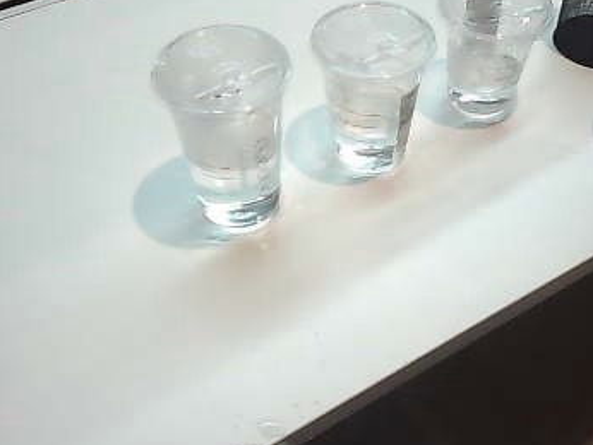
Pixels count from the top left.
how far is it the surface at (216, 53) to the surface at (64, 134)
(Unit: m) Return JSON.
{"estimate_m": 0.227}
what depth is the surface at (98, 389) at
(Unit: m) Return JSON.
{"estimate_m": 0.551}
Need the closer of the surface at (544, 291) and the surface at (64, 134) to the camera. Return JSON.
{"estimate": "surface at (544, 291)"}
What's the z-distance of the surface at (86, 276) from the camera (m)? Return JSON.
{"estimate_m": 0.610}
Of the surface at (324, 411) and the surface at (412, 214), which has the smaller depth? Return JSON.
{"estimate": "surface at (324, 411)"}
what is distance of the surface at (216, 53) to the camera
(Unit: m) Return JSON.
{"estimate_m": 0.545}
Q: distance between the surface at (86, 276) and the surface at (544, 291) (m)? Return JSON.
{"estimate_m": 0.351}
